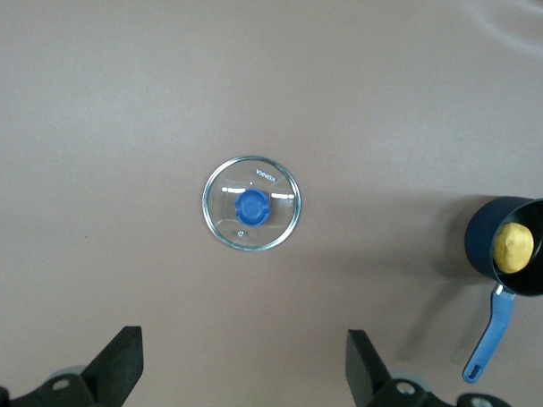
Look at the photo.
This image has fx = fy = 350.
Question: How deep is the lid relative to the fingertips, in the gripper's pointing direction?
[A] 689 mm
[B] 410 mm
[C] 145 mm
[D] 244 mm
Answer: [B] 410 mm

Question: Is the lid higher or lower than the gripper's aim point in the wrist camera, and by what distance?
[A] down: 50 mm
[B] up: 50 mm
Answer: [B] up: 50 mm

